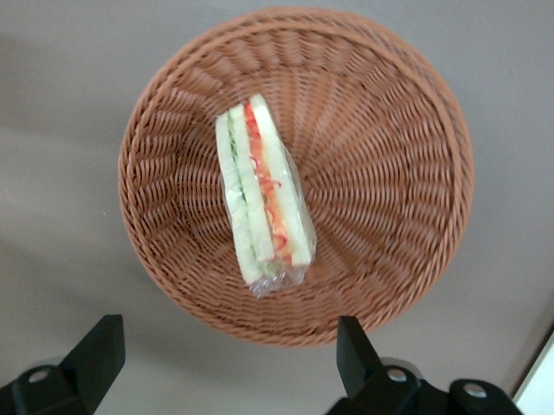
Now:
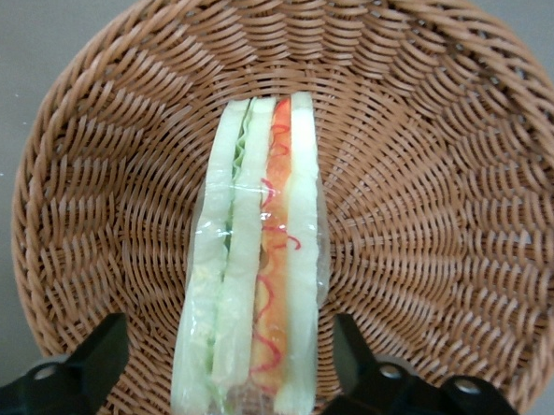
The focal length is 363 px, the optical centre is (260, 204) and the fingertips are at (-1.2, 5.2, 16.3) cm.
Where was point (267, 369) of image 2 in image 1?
[281, 248]
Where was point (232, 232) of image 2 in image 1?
[243, 191]
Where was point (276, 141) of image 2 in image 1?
[251, 131]
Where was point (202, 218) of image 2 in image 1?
[226, 190]
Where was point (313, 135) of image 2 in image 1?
[270, 119]
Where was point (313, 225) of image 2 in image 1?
[285, 171]
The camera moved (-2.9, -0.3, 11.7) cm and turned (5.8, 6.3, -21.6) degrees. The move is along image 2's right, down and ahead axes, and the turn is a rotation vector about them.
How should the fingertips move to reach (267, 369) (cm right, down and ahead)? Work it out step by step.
In image 1: (281, 248)
Lens distortion: small
With the camera's turn undone = (281, 248) rotated by (-5.8, -6.3, 21.6) degrees = (217, 282)
Disparity in y = 282 - 369 = -87 px
Pixels from centre = 282 - 204 = 78 px
Depth = (focal length * move down - pixels from centre * move ahead) / disparity = (363 * (-0.3) - 78 * 11.7) / (-87) = (-108.9 - 912.6) / (-87) = -1021.5 / (-87) = 11.7 cm
Right of the camera = (x - centre x) * depth / focal length = (267 - 260) * 11.7 / 363 = 0.2 cm
Down from the camera = (y - centre y) * depth / focal length = (369 - 204) * 11.7 / 363 = 5.3 cm
From the fingertips = (right, down, depth) - fingertips = (0.2, 5.3, 11.7) - (-1.2, 5.2, 16.3) = (1.4, 0.1, -4.6) cm
Between the fingers? maybe
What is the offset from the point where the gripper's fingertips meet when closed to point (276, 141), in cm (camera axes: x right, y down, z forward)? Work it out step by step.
In image 1: (251, 131)
Lens distortion: small
With the camera's turn undone = (251, 131) rotated by (-5.8, -6.3, 21.6) degrees = (233, 162)
Disparity in x = 233 - 276 = -43 px
Pixels from centre = 233 - 260 = -27 px
Depth = (focal length * move right - pixels from centre * move ahead) / disparity = (363 * (-2.9) - (-27) * 11.7) / (-43) = (-1052.7 - (-315.9)) / (-43) = -736.8 / (-43) = 17.1 cm
Right of the camera = (x - centre x) * depth / focal length = (276 - 260) * 17.1 / 363 = 0.8 cm
Down from the camera = (y - centre y) * depth / focal length = (141 - 204) * 17.1 / 363 = -3.0 cm
From the fingertips = (right, down, depth) - fingertips = (0.8, -3.0, 17.1) - (-1.2, 5.2, 16.3) = (2.0, -8.2, 0.8) cm
Between the fingers? no
